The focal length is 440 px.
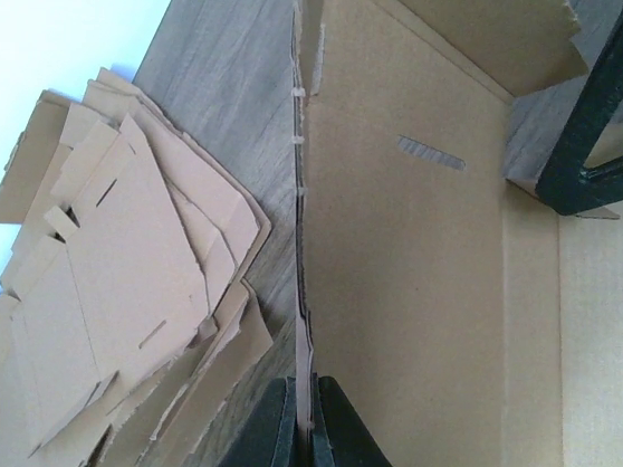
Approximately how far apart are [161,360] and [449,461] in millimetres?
324

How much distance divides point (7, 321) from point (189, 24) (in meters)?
0.474

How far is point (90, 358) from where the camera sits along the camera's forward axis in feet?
1.550

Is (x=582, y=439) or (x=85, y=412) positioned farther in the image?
(x=85, y=412)

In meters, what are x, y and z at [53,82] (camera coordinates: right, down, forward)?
(-0.314, -0.184, 0.522)

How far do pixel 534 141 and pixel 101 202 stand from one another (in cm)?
46.3

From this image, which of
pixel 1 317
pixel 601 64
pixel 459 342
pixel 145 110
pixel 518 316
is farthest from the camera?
pixel 1 317

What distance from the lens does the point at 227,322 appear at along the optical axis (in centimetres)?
37.0

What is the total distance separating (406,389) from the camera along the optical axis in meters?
0.131

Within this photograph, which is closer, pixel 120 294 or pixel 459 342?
pixel 459 342

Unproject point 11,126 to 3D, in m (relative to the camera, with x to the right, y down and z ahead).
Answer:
(-0.364, -0.129, 0.519)

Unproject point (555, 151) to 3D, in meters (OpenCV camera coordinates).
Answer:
(0.080, -0.027, 0.144)

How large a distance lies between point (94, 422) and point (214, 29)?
0.438 m

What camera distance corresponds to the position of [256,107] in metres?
0.408

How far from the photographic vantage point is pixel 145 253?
1.465 ft

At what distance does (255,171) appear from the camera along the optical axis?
1.293 feet

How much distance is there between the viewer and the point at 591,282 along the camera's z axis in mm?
187

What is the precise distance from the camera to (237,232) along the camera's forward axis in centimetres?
37.0

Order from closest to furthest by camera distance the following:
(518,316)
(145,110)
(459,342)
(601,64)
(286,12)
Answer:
(601,64), (459,342), (518,316), (286,12), (145,110)

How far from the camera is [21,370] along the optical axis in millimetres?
557

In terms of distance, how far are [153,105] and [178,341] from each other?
10.83 inches

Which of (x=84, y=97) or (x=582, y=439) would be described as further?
(x=84, y=97)

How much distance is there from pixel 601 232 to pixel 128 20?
22.26 inches
